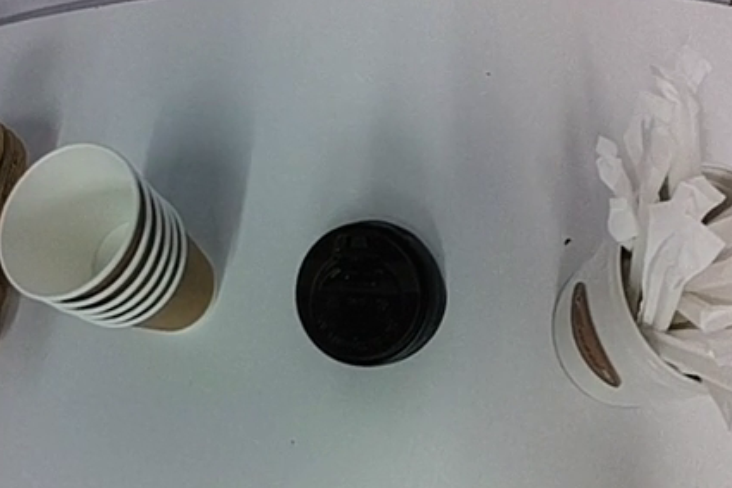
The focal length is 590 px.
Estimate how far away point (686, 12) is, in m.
0.394
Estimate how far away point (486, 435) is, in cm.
36.4
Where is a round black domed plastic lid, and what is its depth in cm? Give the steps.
Location: (369, 288)
Edge pixels: (304, 327), (435, 261)
Apparent size = sqrt((435 - 304)^2 + (327 - 261)^2) = 147 px
True size: about 9.1 cm
Depth = focal length * true size / apparent size = 590 * 9.1 / 147 = 36.5 cm
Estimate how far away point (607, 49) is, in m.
0.405
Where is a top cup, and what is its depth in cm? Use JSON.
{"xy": [71, 211], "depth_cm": 34.4}
